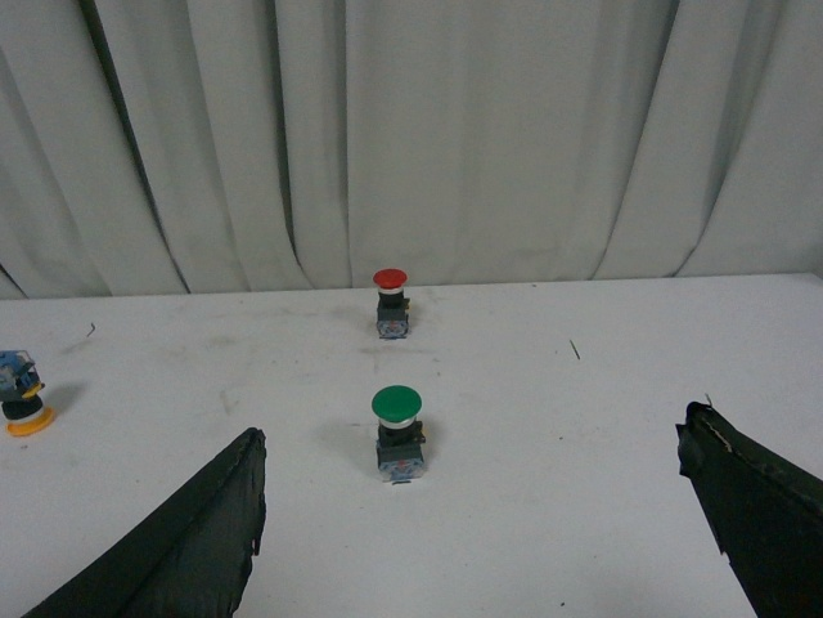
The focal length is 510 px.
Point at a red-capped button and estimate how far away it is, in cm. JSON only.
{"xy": [390, 277], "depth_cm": 57.3}
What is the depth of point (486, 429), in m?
0.471
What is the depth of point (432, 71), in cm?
54.3
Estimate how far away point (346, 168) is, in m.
0.599
